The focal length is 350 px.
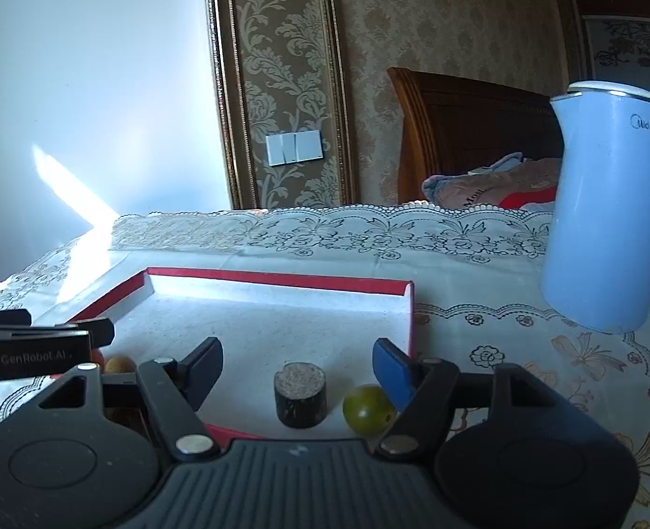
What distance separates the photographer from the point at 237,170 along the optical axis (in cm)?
93.0

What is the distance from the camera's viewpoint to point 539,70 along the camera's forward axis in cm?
166.9

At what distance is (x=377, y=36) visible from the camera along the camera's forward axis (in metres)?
1.069

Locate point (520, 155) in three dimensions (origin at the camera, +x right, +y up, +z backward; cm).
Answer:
(95.3, 51.5, -144.5)

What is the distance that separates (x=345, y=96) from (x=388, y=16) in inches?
17.00

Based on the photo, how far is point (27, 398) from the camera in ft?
0.728

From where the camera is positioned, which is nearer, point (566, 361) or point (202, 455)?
point (202, 455)

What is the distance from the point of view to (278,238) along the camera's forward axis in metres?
0.552

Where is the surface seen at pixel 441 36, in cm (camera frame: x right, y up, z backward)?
(52.1, 96.7, -121.4)

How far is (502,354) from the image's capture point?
26.0 cm

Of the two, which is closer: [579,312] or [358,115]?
[579,312]

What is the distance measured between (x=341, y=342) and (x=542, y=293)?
234 millimetres

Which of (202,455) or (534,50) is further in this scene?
(534,50)

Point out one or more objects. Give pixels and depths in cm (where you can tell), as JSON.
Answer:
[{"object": "green round fruit", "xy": [366, 410], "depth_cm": 19.6}, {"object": "lace tablecloth", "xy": [519, 337]}, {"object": "light blue electric kettle", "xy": [609, 205]}]

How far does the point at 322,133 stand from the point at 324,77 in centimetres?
18.2

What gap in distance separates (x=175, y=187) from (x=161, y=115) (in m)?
0.215

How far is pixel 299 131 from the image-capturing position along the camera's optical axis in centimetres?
99.3

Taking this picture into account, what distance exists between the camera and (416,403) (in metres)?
0.072
